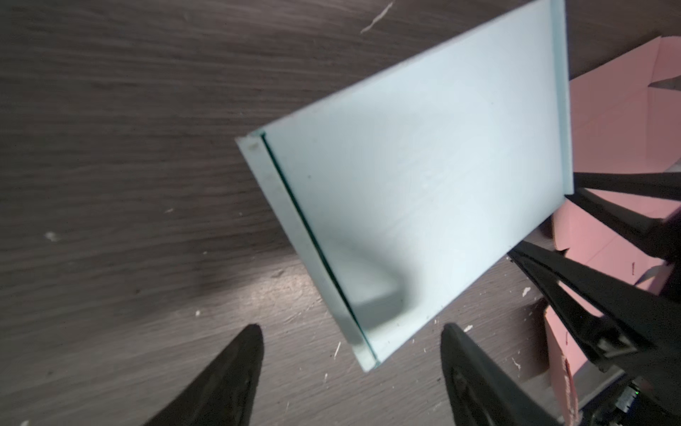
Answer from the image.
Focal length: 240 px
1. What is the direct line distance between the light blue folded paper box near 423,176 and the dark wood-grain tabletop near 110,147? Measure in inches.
4.7 inches
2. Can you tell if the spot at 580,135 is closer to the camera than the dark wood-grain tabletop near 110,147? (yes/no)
No
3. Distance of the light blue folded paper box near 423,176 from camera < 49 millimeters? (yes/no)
No
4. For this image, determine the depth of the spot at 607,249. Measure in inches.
10.5 inches
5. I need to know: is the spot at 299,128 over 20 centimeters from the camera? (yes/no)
No
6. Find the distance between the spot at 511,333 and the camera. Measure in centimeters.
22.1 centimeters
